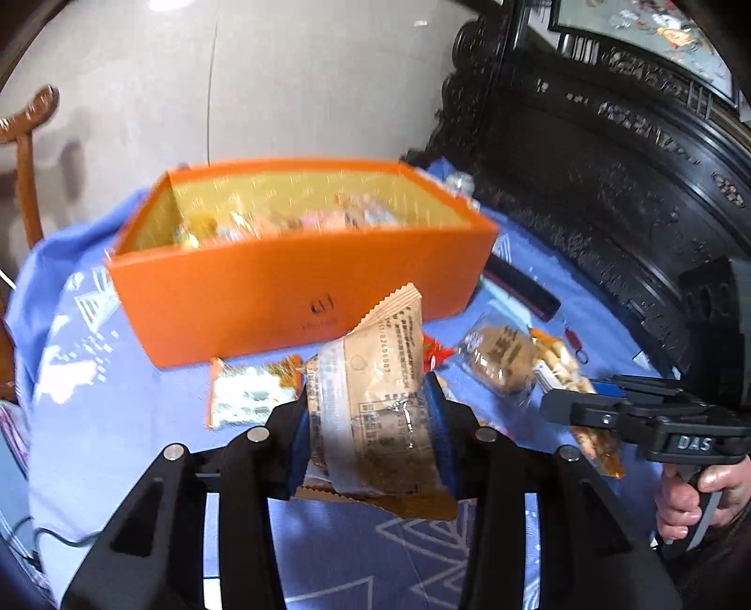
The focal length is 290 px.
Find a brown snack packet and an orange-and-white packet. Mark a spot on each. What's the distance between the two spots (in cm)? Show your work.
Brown snack packet: at (376, 399), depth ≈ 9.4 cm
Orange-and-white packet: at (249, 392), depth ≈ 19.7 cm
Gap in the image plane ≈ 9.9 cm
Depth gap = 19.7 - 9.4 = 10.3 cm
Straight-line distance = √(gap in the image plane² + depth gap²) = √(9.9² + 10.3²) = 14.3 cm
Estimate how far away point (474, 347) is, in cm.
25.8
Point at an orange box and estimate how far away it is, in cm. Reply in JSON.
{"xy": [301, 286], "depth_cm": 20.7}
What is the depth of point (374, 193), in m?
0.408
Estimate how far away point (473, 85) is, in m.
0.448
